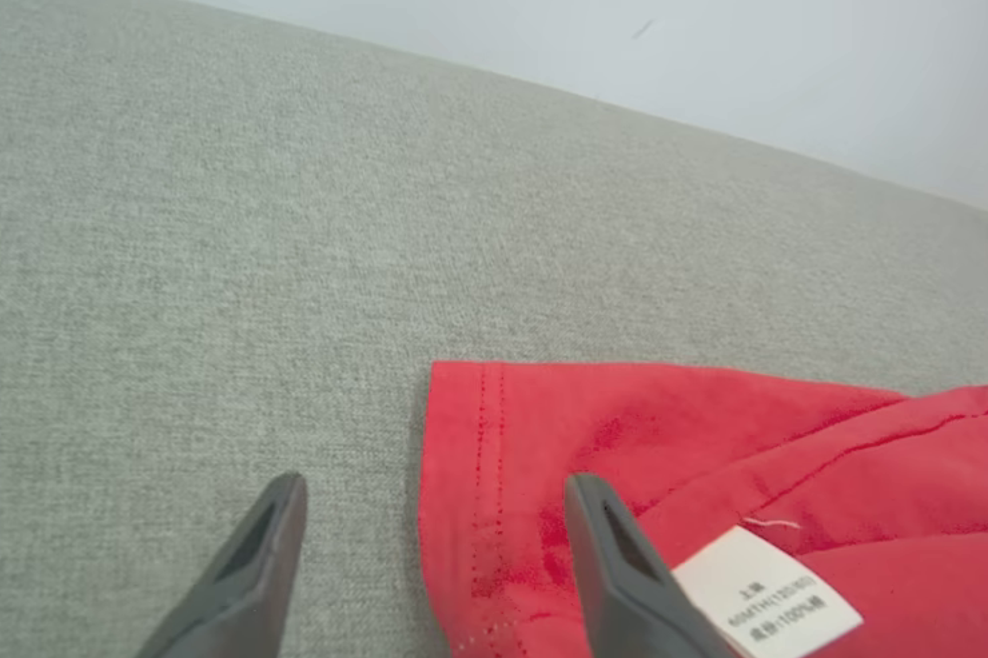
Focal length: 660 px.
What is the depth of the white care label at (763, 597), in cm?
11.8
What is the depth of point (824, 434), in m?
0.165
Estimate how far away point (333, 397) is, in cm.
14.9
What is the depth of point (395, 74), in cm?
27.3
